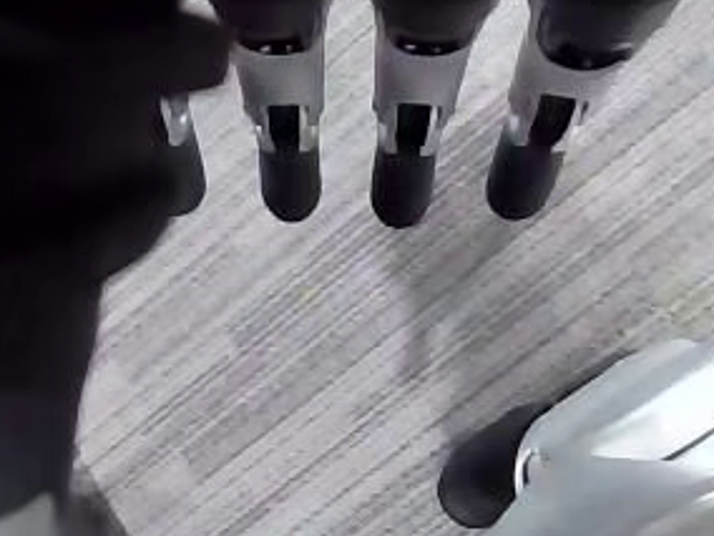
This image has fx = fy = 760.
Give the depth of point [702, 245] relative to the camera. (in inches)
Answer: Roughly 23.6 inches.
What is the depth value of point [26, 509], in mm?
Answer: Roughly 72 millimeters.
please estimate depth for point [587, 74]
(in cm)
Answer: Roughly 15.1 centimeters.
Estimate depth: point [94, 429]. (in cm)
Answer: Roughly 65.2 centimeters.
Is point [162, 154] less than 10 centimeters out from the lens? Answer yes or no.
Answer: Yes.
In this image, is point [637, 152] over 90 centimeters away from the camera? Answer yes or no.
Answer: No.
